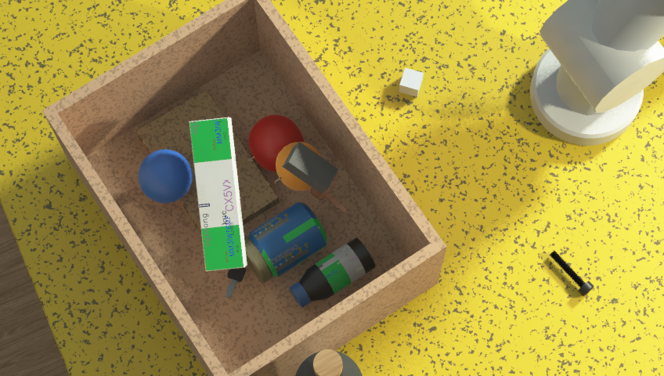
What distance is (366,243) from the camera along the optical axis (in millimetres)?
1886

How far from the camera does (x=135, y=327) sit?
1.858 meters

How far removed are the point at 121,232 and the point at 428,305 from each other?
0.400 m

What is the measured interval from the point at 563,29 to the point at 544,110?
16.2cm

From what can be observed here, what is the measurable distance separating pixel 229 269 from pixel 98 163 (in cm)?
22.1

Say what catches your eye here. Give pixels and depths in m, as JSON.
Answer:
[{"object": "box", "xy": [218, 193], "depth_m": 1.784}, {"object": "key", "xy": [234, 278], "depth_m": 1.870}]

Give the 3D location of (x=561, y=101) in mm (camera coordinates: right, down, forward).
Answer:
(292, -110, 1909)

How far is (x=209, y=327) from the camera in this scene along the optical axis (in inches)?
73.00

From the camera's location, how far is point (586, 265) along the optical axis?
187.9cm

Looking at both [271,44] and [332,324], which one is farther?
[271,44]

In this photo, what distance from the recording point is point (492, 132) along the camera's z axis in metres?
1.934

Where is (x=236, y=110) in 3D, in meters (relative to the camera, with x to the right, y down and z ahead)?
(-0.124, -0.100, 1.942)

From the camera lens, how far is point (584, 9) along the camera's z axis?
1758 mm

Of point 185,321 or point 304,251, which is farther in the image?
point 304,251

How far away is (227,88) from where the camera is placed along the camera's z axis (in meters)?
1.952

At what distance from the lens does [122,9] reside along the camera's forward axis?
1.991 meters

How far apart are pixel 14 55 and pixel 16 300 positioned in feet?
2.927
